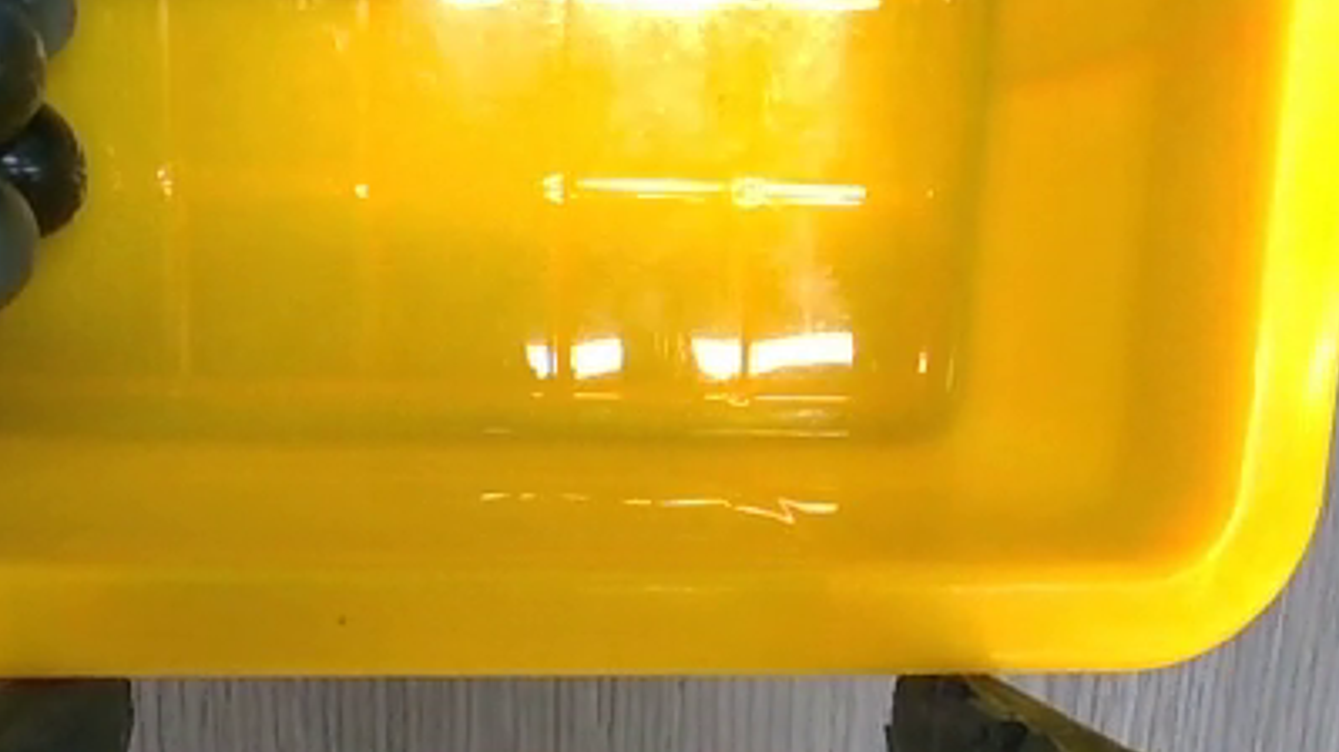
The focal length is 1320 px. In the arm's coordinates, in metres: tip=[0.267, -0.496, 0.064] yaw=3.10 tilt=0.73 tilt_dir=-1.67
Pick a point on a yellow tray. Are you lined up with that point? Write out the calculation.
Yellow tray: pixel (468, 602)
Spot straight below the gripper: (491, 602)
Error right in the picture ≈ -0.005 m
Error up in the picture ≈ 0.013 m
Picture right, in the arm's axes = (cos(yaw), sin(yaw)) = (cos(3.10), sin(3.10)) = (-0.999, 0.042)
Picture up, in the arm's axes = (-sin(yaw), cos(yaw)) = (-0.042, -0.999)
Move = error right · picture right + error up · picture up = -0.005 · (-0.999, 0.042) + 0.013 · (-0.042, -0.999) = (0.004, -0.013) m
Target = tip + move = (0.267, -0.496) + (0.004, -0.013) = (0.271, -0.509) m
Distance to move = √(0.004² + (-0.013)²) = 0.014 m
Lined up (within 0.02 m)? 0.014 < 0.02, so yes
